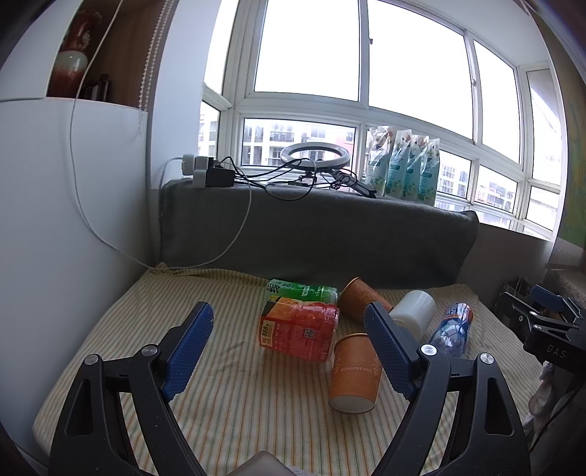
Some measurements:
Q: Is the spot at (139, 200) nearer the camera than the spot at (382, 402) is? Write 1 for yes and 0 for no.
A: 0
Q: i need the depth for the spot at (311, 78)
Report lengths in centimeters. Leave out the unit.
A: 99.7
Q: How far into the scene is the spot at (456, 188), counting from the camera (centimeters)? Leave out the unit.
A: 118.2
